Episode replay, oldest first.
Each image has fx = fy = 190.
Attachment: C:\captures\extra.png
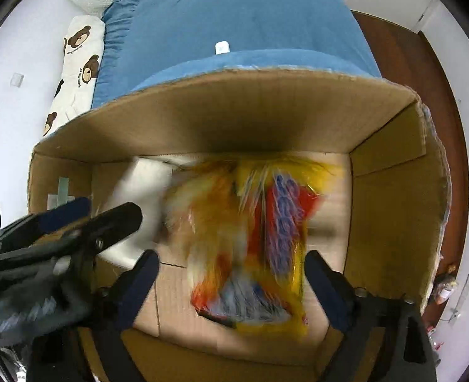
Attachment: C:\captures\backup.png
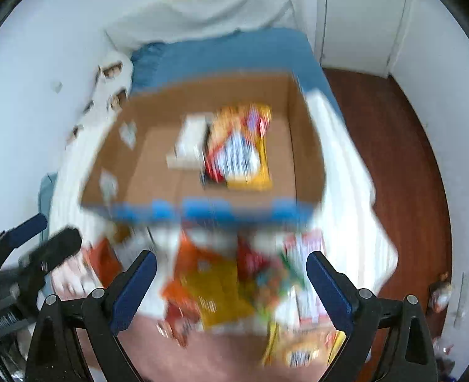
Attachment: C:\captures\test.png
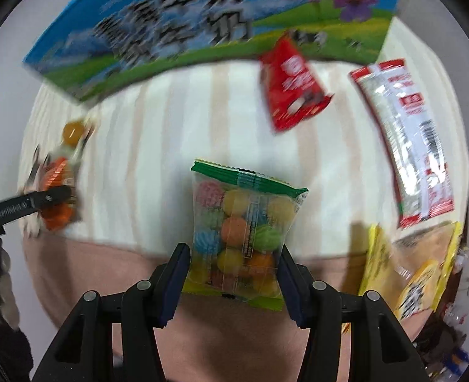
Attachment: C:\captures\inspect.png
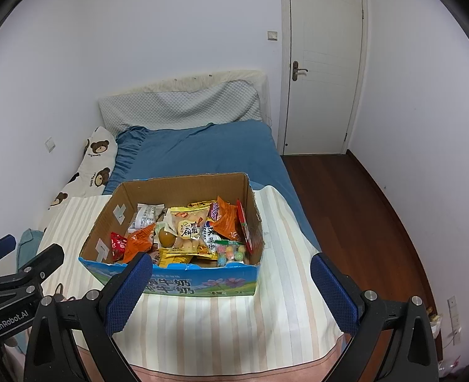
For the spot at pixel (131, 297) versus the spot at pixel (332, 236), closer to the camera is the spot at pixel (131, 297).
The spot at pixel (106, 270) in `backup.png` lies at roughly 277 mm from the camera.
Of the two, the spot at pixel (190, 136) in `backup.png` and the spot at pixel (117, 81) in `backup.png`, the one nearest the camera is the spot at pixel (190, 136) in `backup.png`.
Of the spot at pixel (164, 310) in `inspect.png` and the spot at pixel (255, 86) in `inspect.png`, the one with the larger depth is the spot at pixel (255, 86) in `inspect.png`.
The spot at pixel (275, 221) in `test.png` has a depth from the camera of 103 mm.
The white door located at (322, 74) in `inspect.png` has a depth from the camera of 1342 mm.
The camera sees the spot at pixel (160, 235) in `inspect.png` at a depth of 381 mm.
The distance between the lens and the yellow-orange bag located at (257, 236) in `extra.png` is 126 mm.
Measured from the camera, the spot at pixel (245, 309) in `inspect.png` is 296 mm away.
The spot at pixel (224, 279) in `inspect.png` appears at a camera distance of 271 mm.
